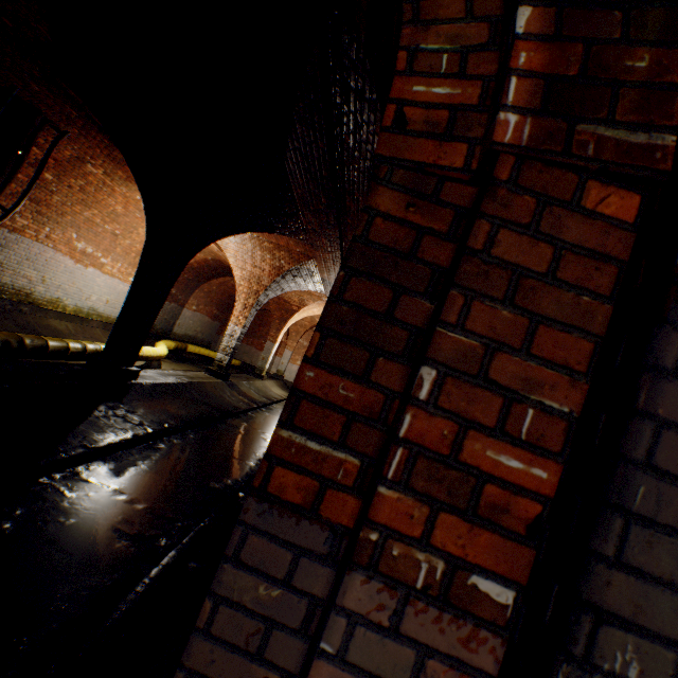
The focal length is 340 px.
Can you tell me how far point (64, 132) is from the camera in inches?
284

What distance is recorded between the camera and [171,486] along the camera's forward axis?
4207mm

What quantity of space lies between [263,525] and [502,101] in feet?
4.05

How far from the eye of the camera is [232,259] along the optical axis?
10.9 metres

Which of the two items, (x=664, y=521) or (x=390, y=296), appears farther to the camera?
(x=390, y=296)

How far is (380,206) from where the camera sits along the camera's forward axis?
38.9 inches

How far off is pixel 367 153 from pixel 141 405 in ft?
18.3

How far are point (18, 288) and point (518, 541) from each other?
12.2 m

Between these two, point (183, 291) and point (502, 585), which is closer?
point (502, 585)

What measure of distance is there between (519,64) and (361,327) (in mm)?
762

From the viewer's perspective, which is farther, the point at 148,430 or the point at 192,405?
the point at 192,405

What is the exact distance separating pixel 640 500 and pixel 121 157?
975cm

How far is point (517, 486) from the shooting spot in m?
0.73

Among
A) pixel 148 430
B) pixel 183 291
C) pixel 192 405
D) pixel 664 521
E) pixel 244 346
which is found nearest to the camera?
pixel 664 521

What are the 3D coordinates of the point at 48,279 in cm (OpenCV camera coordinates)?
(-824, -170, 961)

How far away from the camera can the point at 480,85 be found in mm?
972

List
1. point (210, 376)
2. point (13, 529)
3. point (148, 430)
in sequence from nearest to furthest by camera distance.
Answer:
point (13, 529) → point (148, 430) → point (210, 376)

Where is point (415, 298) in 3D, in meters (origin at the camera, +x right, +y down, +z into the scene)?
(0.22, -0.11, 0.95)

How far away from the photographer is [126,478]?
4004 millimetres

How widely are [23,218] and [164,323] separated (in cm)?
773

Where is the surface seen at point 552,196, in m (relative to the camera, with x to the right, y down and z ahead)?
(0.51, -0.34, 0.81)

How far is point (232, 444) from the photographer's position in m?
6.71

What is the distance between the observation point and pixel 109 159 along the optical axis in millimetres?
7926
